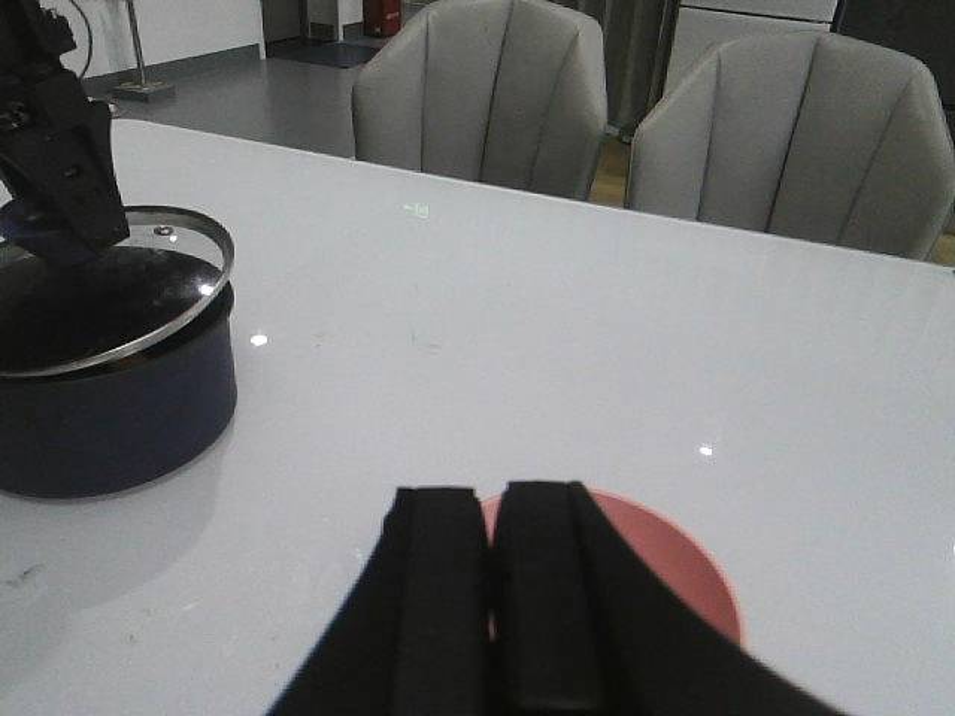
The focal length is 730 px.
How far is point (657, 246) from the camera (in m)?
0.796
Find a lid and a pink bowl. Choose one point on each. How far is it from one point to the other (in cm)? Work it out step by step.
Lid: at (87, 313), depth ≈ 40.9 cm
Pink bowl: at (672, 552), depth ≈ 35.2 cm
Difference across the image ≈ 32.9 cm
Depth difference = 40.9 - 35.2 = 5.7 cm
Total distance = sqrt(difference across the image^2 + depth difference^2) = sqrt(32.9^2 + 5.7^2) = 33.4 cm
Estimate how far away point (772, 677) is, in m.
0.066
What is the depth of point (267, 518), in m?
0.420
